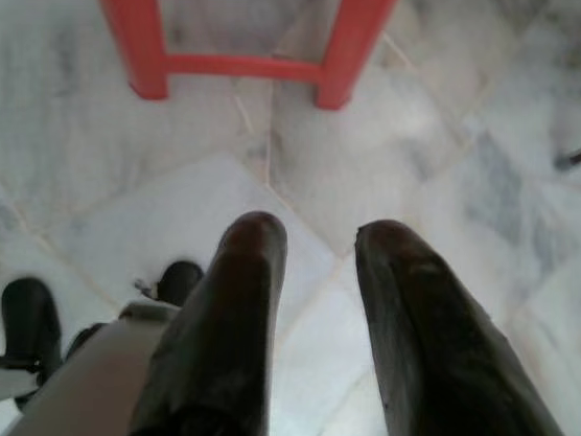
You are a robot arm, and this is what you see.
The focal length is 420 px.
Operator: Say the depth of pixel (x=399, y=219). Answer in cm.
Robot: about 70.5 cm
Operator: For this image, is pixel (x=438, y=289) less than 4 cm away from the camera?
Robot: no
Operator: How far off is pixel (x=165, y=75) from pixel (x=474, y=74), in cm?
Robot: about 52.4 cm
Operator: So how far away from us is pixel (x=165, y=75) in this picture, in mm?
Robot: about 562 mm
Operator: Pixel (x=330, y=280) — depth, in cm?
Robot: about 68.5 cm
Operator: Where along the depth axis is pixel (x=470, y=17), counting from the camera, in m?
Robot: about 0.733 m
